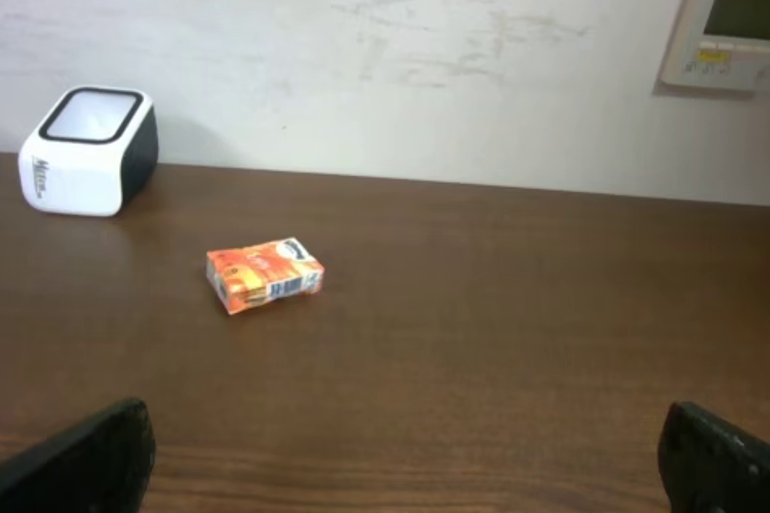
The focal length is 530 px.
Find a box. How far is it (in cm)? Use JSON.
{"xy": [265, 275], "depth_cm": 38.7}
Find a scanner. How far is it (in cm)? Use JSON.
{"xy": [91, 152], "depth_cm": 47.0}
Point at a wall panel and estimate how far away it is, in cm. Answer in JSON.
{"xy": [748, 25], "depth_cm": 58.8}
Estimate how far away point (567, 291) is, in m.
0.46
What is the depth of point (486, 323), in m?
0.41
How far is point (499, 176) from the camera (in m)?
0.66
